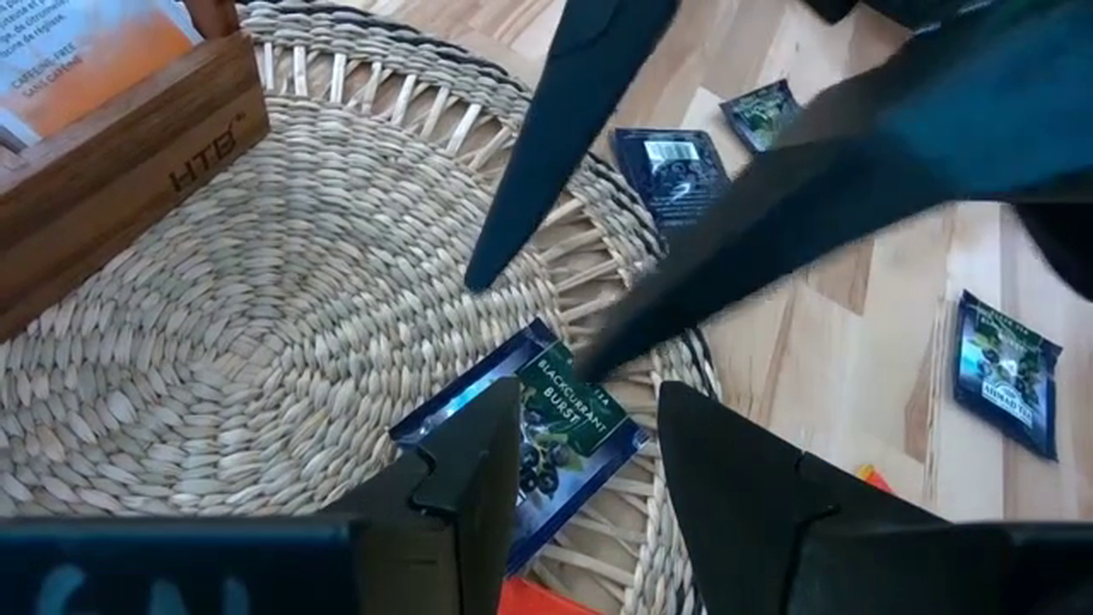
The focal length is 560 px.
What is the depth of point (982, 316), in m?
0.310
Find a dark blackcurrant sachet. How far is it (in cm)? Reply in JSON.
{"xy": [670, 161], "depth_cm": 29.7}
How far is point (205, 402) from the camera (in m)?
0.184
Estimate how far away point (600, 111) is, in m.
0.074
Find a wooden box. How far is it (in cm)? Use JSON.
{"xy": [93, 181], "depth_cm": 17.2}
